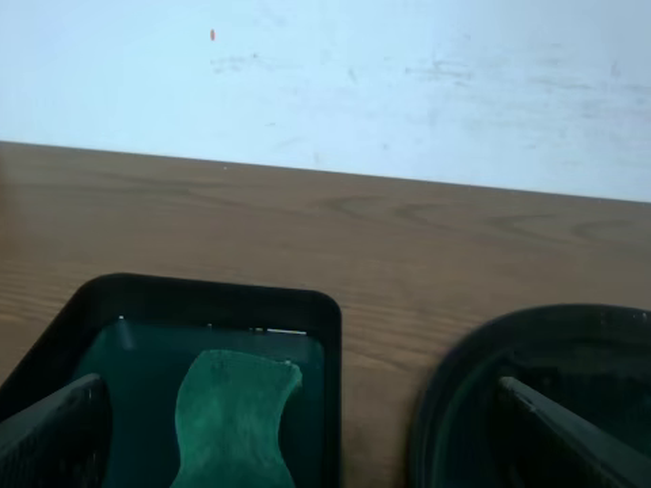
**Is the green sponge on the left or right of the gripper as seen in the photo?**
Left

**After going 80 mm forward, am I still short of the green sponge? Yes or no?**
Yes

